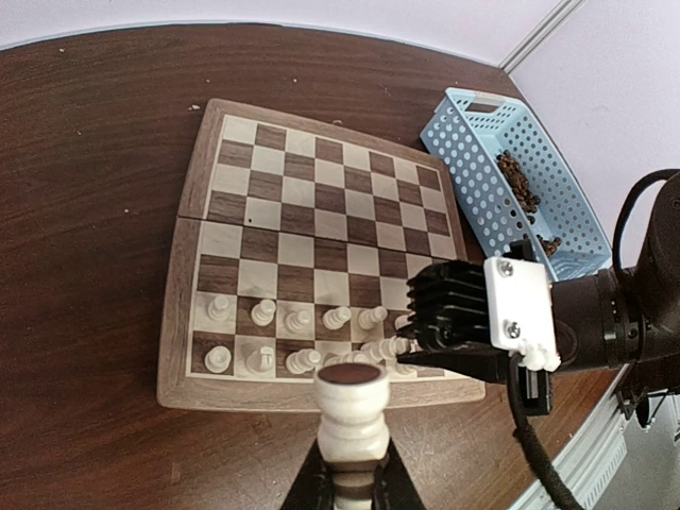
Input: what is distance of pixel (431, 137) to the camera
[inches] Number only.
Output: 17.3
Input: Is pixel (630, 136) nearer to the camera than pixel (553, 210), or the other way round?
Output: pixel (553, 210)
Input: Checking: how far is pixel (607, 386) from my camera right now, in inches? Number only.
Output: 18.0
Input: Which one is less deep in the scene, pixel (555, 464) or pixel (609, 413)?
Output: pixel (555, 464)
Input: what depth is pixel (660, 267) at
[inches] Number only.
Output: 3.9
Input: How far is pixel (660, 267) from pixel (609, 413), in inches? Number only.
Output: 20.0
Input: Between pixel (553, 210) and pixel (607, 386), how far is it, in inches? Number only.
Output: 11.9
